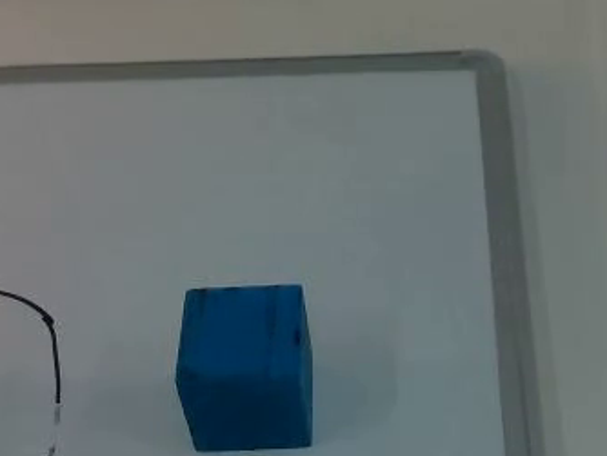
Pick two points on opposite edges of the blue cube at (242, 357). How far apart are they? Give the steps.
Actual span ~ 6.8 cm
Edges: (240, 288), (247, 451)
Apparent span = sqrt((247 - 240)**2 + (451 - 288)**2) = 163 px
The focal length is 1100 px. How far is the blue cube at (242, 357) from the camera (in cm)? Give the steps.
Depth = focal length * actual span / apparent span = 1100 * 6.8 / 163 = 45.9 cm
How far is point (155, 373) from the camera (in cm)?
49.4
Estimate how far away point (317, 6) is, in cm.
68.4
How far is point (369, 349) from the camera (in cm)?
49.6
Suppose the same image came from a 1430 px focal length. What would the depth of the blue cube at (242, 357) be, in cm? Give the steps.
Depth = focal length * actual span / apparent span = 1430 * 6.8 / 163 = 59.7 cm
